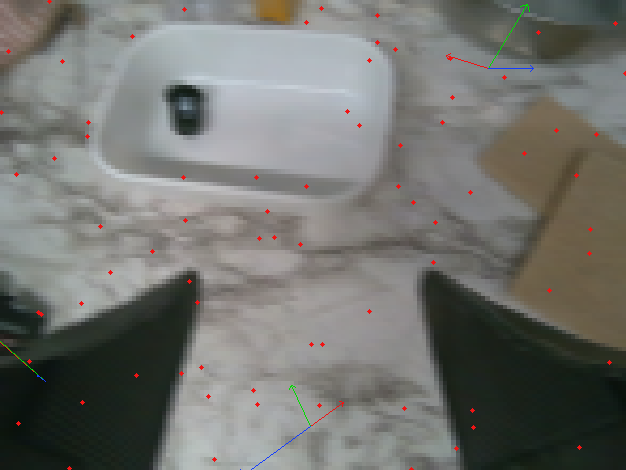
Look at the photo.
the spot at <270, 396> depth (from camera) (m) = 0.304
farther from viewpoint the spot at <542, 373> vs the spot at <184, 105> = spot at <184, 105>
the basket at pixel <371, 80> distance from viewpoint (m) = 0.342
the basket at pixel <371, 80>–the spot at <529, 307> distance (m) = 0.233
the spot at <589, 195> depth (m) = 0.315
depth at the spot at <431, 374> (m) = 0.300
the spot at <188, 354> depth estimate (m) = 0.319
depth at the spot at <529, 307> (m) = 0.303
